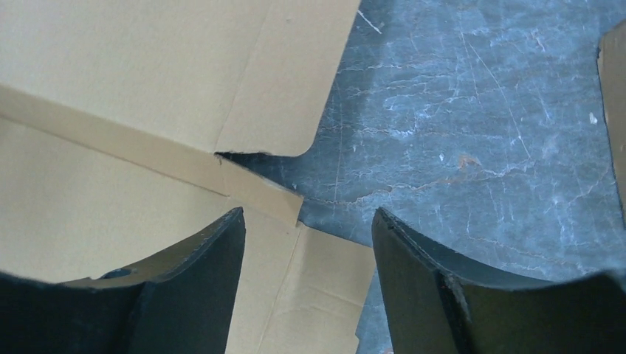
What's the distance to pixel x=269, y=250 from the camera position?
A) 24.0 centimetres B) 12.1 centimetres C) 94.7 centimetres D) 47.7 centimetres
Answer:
A) 24.0 centimetres
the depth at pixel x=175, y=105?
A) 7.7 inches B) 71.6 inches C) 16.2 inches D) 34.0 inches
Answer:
A) 7.7 inches
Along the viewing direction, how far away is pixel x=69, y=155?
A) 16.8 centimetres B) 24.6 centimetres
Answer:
B) 24.6 centimetres
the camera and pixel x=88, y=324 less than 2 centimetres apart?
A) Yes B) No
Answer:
B) No
